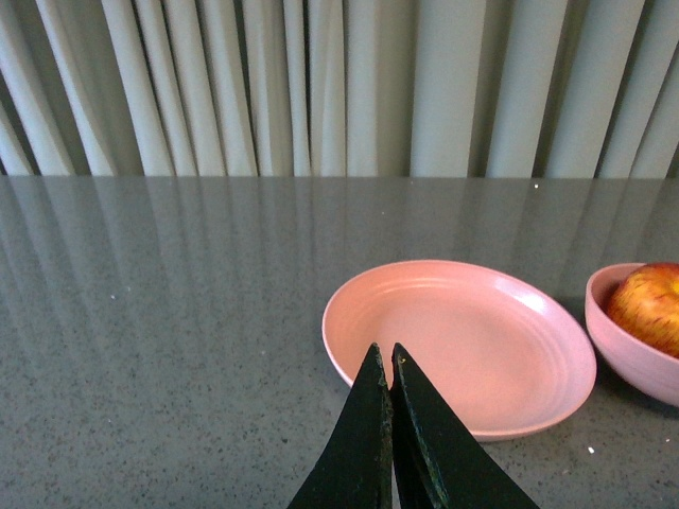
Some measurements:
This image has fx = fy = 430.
Prompt: Estimate the distance that separates the apple at pixel column 649, row 305 and point column 571, row 483. A rough figure will do. Say it as you would aloud.
Response: fourteen centimetres

Prompt: Is the apple at pixel column 649, row 305 or is point column 644, row 17 the farther one from the camera?
Response: point column 644, row 17

Prompt: Which is further into the scene, the bowl at pixel column 637, row 355 or the plate at pixel column 467, row 339?
Response: the plate

Prompt: i need the depth for point column 226, row 25
A rough figure will do. Say it as you would aloud.
Response: fifty-eight centimetres

Prompt: From the camera, how far is point column 487, row 369? A rough figure will do. Say it as you would aloud.
Response: thirty-one centimetres

Prompt: In terms of depth, which comes first from the camera: point column 294, row 38 or point column 501, row 416?
Response: point column 501, row 416

Prompt: How long would a straight line from the plate at pixel column 467, row 339 to the bowl at pixel column 637, row 355 be? A rough figure will do. Say it as you would aloud.
Response: eleven centimetres

